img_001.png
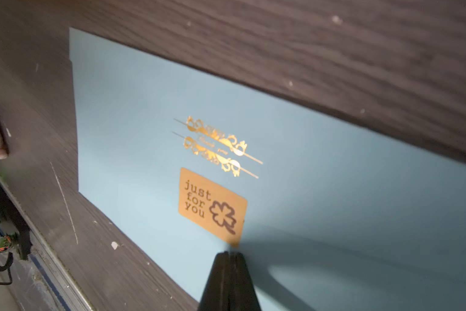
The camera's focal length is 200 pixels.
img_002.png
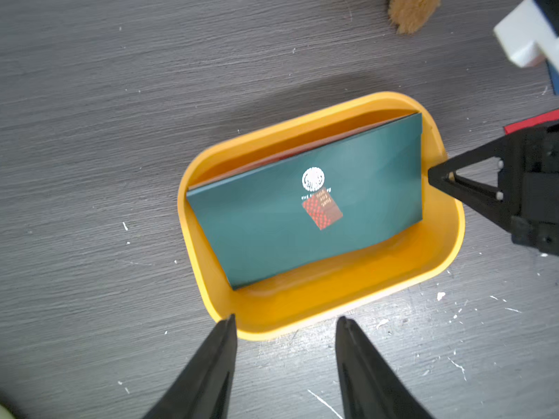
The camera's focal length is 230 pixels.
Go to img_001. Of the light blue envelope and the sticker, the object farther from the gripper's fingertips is the light blue envelope.
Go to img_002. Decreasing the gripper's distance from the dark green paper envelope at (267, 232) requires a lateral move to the left.
